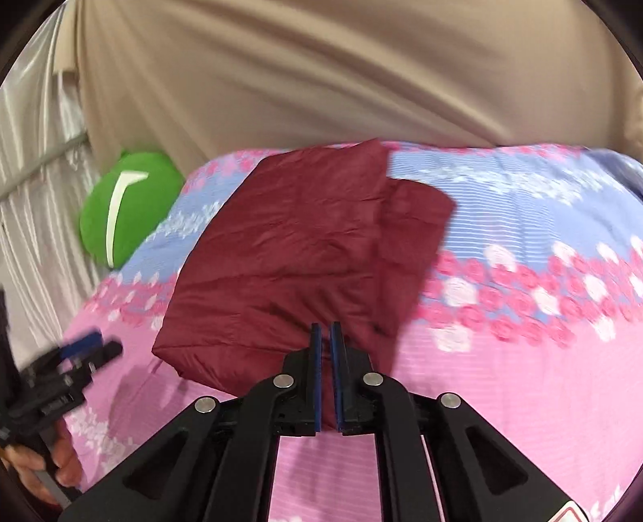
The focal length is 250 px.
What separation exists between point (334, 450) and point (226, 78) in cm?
57.4

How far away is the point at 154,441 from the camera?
0.141 feet

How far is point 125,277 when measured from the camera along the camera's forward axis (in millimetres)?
486

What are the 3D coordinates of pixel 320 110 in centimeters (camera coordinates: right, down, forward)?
(-0.1, -27.9, 40.9)

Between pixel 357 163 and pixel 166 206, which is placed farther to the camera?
pixel 166 206

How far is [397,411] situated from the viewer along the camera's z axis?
0.194ft

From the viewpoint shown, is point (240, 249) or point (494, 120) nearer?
point (240, 249)

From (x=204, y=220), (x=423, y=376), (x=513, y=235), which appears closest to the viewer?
(x=423, y=376)

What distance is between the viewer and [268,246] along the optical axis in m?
0.220

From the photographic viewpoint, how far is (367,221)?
0.220 meters

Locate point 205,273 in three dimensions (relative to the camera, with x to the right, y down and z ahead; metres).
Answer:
(-0.109, 0.012, 0.221)

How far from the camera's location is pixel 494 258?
0.775 ft

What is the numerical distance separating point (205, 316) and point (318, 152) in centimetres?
21.9

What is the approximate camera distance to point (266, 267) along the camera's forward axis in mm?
209

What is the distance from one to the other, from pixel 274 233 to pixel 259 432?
190 mm

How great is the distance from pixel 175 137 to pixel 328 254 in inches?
21.72

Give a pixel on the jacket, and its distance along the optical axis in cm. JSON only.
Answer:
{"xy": [297, 257], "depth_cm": 20.8}

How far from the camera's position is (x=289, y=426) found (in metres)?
0.062
